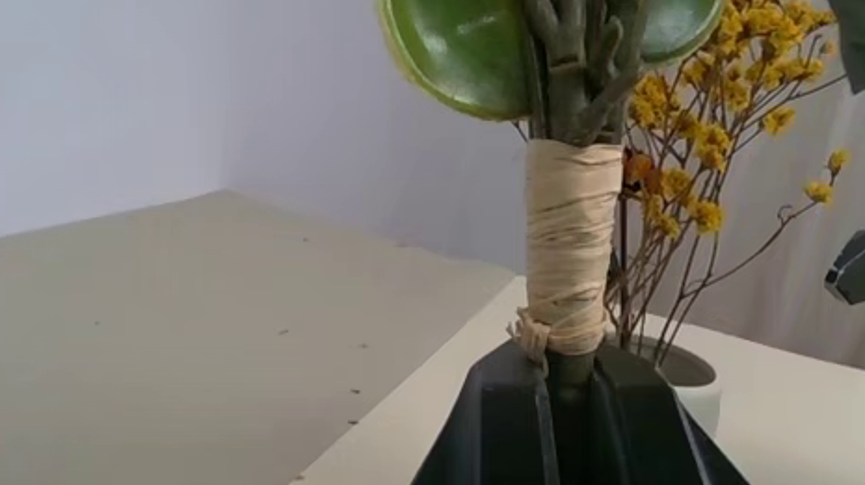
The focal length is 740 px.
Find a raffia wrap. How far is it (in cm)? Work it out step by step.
Position in the image: (564, 242)
Edge pixels: (567, 354), (575, 147)
Span in the image = √((575 - 567)² + (354 - 147)²) = 207 px
True span ≈ 2.5 cm
Distance = focal length × true span / span in the image = 740 × 2.5 / 207 = 8.9 cm
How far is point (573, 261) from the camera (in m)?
0.09
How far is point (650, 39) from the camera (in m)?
0.09
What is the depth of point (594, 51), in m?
0.09
